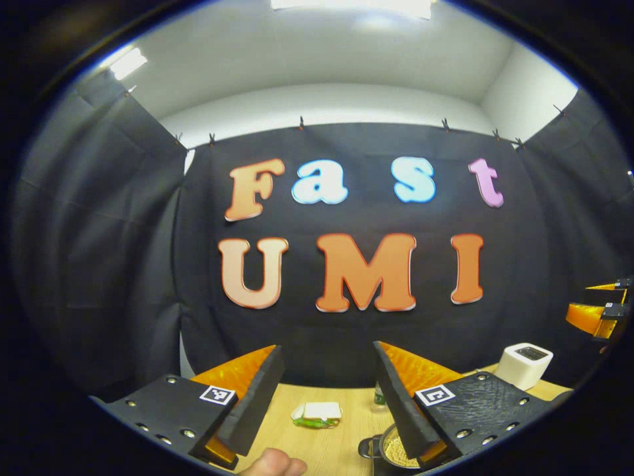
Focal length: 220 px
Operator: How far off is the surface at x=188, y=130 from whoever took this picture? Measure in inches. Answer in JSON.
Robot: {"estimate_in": 43.5}
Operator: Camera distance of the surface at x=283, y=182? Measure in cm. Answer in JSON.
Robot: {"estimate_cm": 77.6}
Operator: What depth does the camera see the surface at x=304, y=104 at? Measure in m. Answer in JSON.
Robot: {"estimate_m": 0.966}
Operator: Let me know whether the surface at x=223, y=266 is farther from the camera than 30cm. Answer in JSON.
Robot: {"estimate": true}
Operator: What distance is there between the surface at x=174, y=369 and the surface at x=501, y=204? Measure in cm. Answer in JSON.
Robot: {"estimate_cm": 153.6}
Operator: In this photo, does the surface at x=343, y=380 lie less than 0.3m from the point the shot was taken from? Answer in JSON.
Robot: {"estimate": false}
